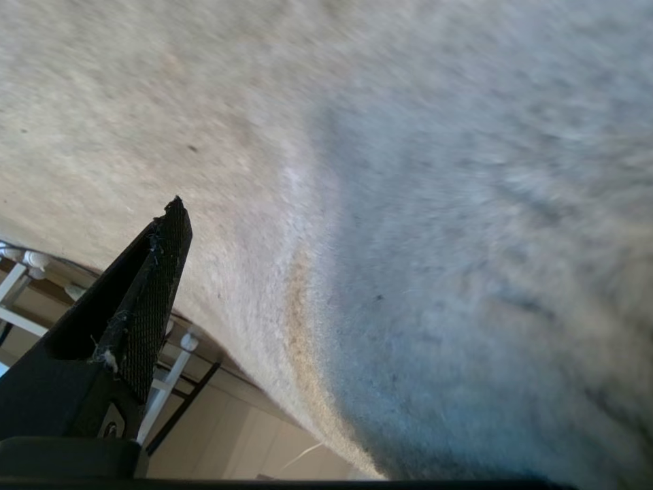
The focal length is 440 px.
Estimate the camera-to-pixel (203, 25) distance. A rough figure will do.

5 inches

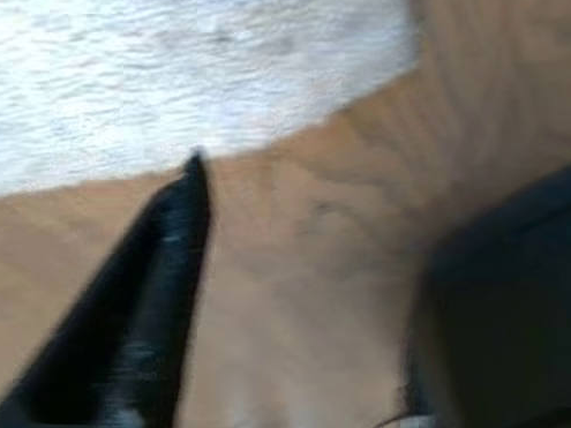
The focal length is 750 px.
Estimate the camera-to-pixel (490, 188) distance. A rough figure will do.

21 inches

